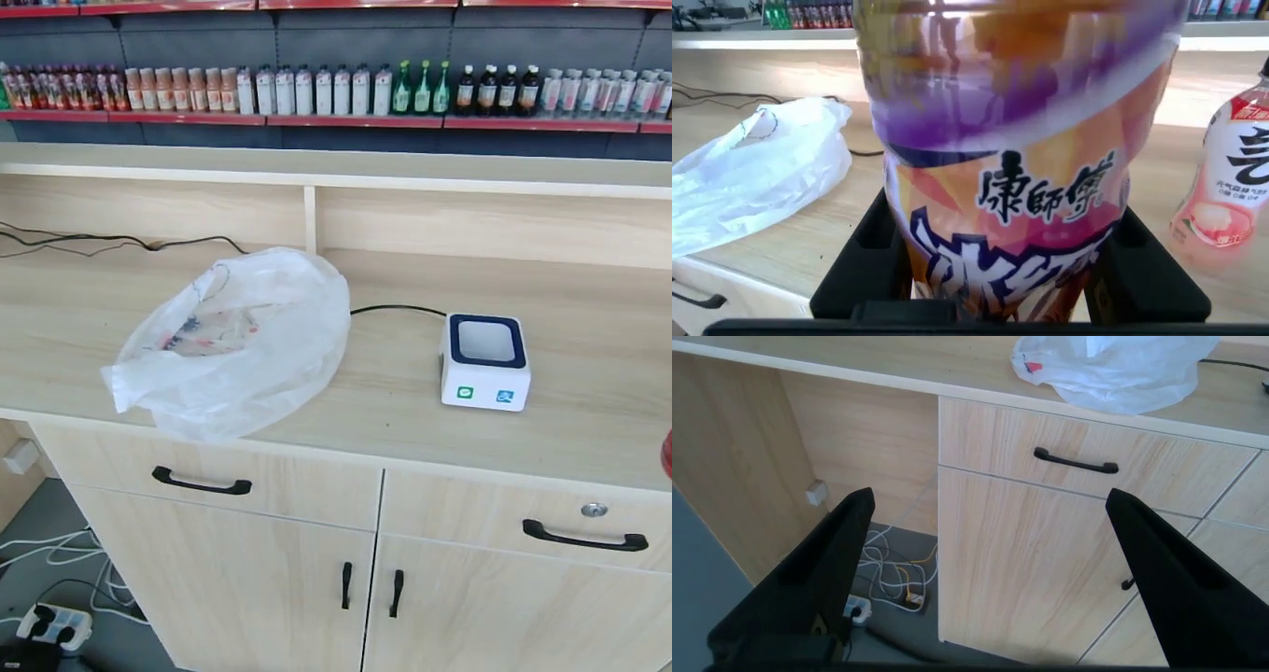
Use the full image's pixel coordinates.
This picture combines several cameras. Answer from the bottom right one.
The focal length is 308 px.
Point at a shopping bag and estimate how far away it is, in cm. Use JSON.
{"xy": [1120, 373], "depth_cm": 36.2}
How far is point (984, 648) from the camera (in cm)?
99.0
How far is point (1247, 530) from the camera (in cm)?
48.1
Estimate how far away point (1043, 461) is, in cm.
47.8
